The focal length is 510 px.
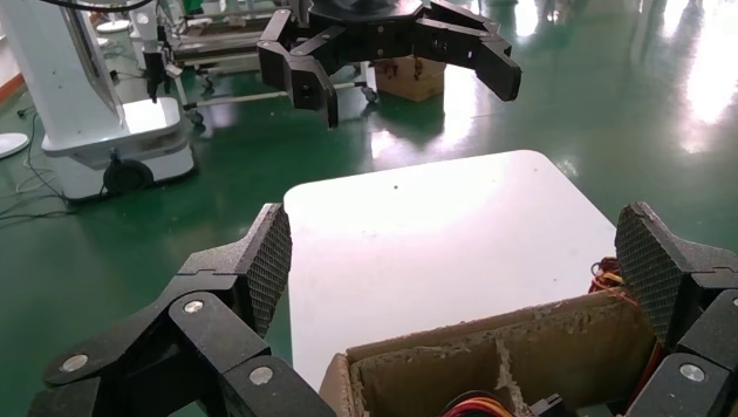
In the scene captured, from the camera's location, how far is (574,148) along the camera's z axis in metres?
2.311

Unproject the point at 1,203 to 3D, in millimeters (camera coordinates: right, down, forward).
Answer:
(-1594, -26, 2370)

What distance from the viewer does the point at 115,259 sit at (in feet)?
6.403

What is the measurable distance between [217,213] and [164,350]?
2.129 metres

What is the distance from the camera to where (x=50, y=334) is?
1.671 metres

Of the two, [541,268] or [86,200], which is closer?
[541,268]

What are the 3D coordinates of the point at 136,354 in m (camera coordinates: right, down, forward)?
(-0.041, 0.026, 0.097)

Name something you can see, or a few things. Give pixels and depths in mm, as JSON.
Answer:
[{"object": "white table", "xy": [432, 231], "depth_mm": 912}]

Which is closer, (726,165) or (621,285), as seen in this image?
(621,285)

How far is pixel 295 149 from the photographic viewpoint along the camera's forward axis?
2.564 m

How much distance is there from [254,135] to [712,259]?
8.988 ft

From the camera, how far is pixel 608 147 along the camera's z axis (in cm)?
229.4

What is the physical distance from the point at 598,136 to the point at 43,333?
7.702ft

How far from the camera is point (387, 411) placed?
1.317 ft

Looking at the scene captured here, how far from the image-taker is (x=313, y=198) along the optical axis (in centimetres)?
103.3

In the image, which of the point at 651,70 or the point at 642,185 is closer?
the point at 642,185

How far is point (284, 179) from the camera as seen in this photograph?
7.646 feet

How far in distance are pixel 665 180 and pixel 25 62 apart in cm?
248.7
